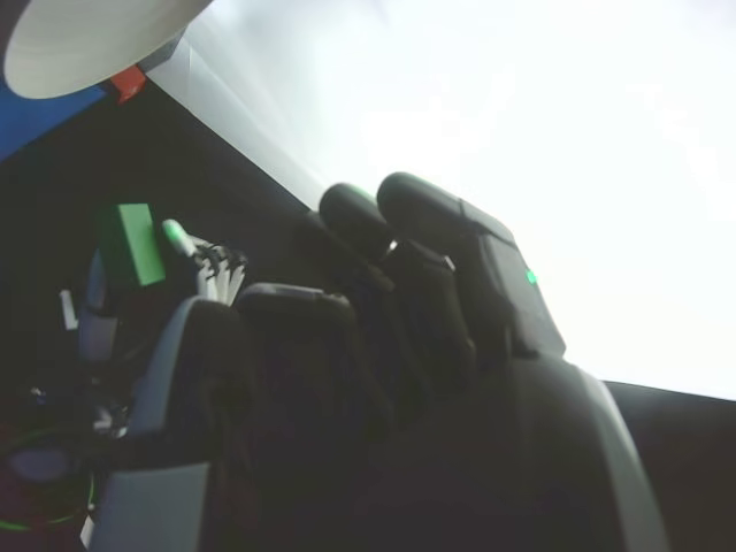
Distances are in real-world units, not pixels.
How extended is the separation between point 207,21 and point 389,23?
0.722 feet

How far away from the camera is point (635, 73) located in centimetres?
32.1

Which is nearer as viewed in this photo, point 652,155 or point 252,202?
point 652,155

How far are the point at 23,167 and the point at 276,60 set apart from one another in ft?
0.91

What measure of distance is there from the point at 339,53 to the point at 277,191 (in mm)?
222

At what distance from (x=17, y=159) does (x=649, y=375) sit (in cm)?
89.7

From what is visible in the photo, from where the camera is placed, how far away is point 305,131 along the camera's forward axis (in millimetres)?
498

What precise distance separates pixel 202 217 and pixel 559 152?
439 millimetres

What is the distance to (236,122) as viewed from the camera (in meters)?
0.50

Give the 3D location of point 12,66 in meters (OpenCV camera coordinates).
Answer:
(-0.208, -0.125, 0.198)

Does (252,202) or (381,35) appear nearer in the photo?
(381,35)

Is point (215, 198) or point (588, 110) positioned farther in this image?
point (215, 198)

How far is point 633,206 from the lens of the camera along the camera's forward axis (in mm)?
418

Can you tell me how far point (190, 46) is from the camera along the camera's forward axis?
0.45 metres

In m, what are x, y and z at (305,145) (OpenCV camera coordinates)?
(-0.120, -0.202, 0.516)

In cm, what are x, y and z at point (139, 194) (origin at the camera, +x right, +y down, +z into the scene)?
(-30.0, -11.7, 44.6)

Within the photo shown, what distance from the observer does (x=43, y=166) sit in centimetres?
37.1

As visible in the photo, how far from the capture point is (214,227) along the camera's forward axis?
507 millimetres

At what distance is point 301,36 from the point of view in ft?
1.31

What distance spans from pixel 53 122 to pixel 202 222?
0.578 ft

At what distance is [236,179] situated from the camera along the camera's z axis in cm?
52.5
